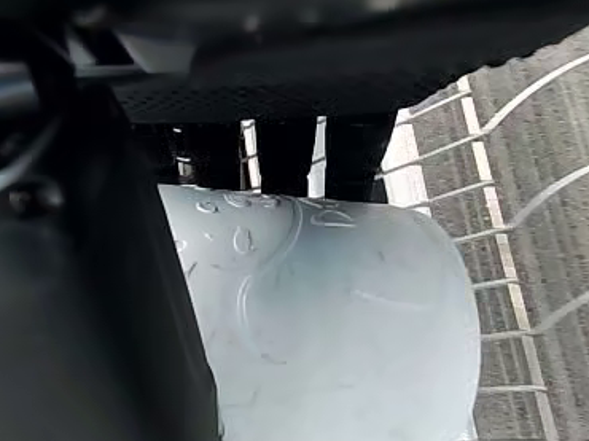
- How far off is the point at (150,27) from whoever took this picture in millimetres? Digits only.
= 48
- If I'm looking through this camera, how far away is the point at (152,379) in millimetres? Digits only.
= 56
- i need the depth for the point at (174,425)
Answer in millimetres. Digits only.
= 60
- What's the straight distance from the point at (152,379) over to the point at (150,27) in millimetres? Digits only.
= 39
- How far from the camera would you say the point at (191,373) is in millimetres? Digits only.
= 65
- I need the actual distance from the point at (174,425) to the point at (191,373), not the on-screen one. Answer in millimetres. Digits only.
= 7
